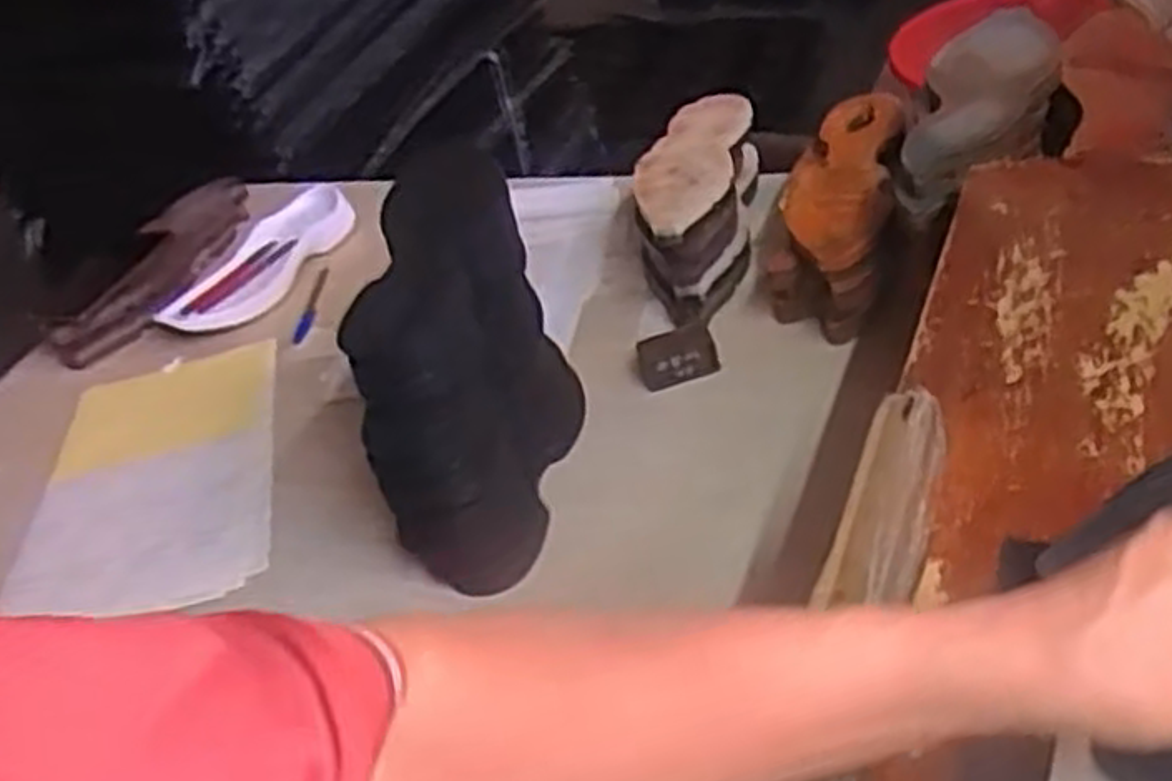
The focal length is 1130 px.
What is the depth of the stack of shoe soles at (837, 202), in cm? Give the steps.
Edge pixels: (875, 90), (828, 343)
Physical span ≈ 25.2 cm
Span in pixels = √((875 − 828)² + (343 − 90)²) = 257 px
Depth = focal length × physical span / span in pixels = 1130 × 25.2 / 257 = 110.8 cm
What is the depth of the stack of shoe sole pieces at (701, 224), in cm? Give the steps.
Edge pixels: (704, 97), (704, 326)
Physical span ≈ 22.9 cm
Span in pixels = 326 − 97 = 229 px
Depth = focal length × physical span / span in pixels = 1130 × 22.9 / 229 = 113.0 cm
